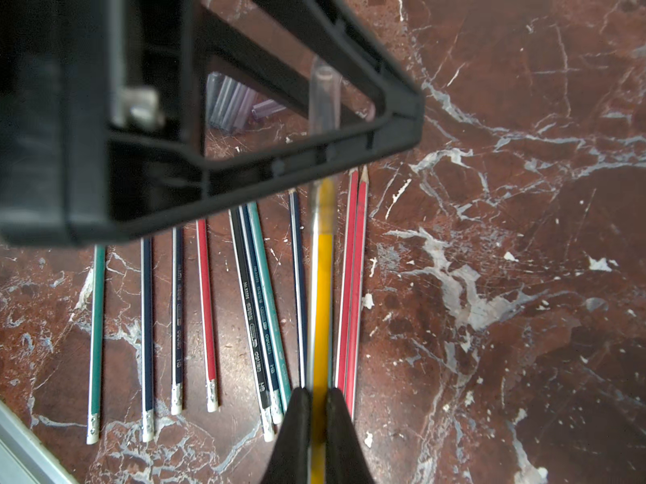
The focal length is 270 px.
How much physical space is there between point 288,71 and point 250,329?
150 millimetres

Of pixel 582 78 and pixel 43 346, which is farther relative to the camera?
pixel 43 346

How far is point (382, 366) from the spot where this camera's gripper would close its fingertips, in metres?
0.099

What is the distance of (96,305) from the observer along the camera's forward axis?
210 millimetres

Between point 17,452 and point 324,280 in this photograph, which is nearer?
point 324,280

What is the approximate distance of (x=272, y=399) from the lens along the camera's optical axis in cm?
18.1

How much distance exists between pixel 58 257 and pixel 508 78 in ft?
1.236

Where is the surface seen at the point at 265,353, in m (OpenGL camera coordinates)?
(-0.040, -0.072, -0.186)

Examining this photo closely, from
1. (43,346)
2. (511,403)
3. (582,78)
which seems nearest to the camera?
(511,403)

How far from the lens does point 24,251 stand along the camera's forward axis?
23.0 cm

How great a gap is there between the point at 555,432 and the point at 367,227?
0.520ft

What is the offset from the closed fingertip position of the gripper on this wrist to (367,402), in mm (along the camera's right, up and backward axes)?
(31, -47, -84)

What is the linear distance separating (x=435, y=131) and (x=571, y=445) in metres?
0.198

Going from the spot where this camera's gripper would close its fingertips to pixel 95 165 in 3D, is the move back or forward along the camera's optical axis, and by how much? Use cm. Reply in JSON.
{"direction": "back", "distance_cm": 5.6}

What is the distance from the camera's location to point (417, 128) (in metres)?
0.081

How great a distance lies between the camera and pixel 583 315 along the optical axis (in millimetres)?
170

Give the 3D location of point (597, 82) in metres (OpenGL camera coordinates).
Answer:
(0.183, 0.100, -0.188)

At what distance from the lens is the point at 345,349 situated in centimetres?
18.0

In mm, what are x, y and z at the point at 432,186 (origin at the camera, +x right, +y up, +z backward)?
(76, 36, -193)

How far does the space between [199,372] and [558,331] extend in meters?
0.238

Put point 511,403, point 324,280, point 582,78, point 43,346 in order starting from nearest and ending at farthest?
point 324,280 → point 511,403 → point 582,78 → point 43,346

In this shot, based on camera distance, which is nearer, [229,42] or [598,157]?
[229,42]

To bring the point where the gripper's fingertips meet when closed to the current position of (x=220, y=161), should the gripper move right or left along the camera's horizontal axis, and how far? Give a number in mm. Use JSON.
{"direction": "left", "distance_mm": 17}

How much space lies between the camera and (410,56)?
8.23 inches

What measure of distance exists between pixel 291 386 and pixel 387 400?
6.4 centimetres

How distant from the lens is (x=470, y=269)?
182 mm

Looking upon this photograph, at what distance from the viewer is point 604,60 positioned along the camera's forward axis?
0.623 feet
